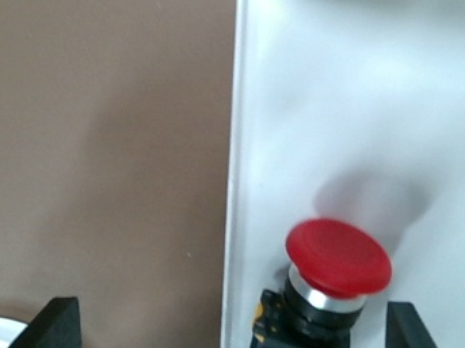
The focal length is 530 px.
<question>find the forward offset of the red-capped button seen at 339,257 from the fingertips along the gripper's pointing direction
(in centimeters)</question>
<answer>approx. 1.9 cm</answer>
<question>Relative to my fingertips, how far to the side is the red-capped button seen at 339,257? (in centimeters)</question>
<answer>3.4 cm right</answer>
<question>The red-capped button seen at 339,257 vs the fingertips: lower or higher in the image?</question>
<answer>higher</answer>
